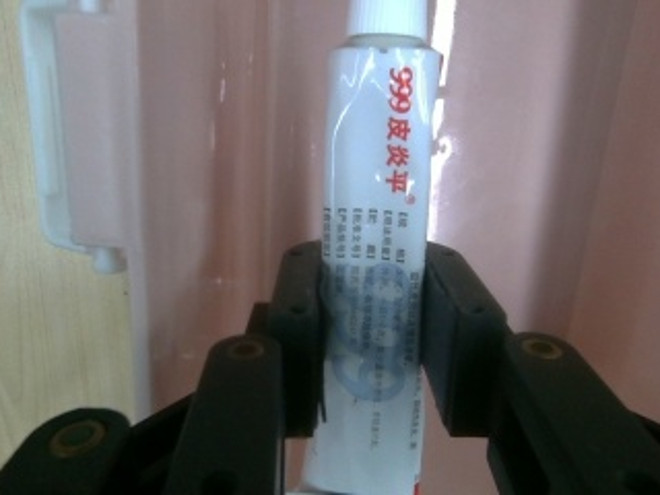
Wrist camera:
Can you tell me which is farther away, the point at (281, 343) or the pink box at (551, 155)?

That would be the pink box at (551, 155).

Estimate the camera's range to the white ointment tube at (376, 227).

8.8 cm from the camera.

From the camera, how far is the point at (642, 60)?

It's roughly 17.5 cm from the lens.

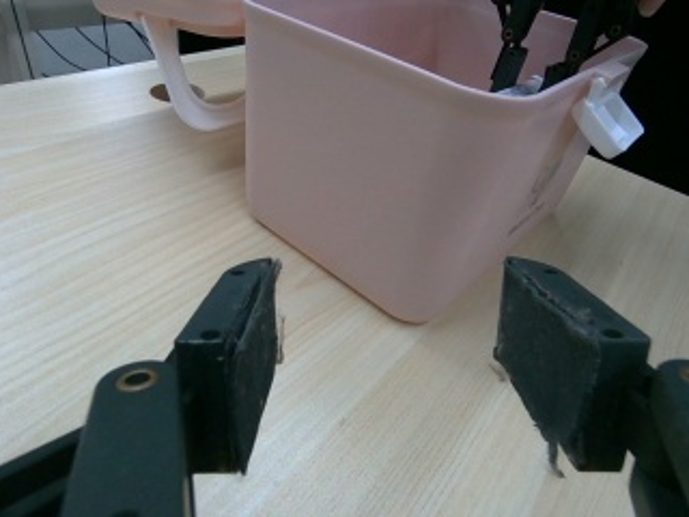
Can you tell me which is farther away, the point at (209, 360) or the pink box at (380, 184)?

That would be the pink box at (380, 184).

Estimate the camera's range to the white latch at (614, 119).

22.6 cm from the camera.

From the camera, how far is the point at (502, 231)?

It's roughly 25.5 cm from the lens.

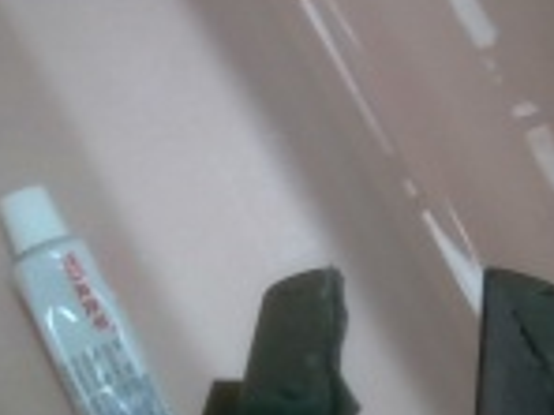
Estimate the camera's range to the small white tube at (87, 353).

22.7 cm from the camera.

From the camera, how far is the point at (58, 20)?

It's roughly 25.0 cm from the lens.

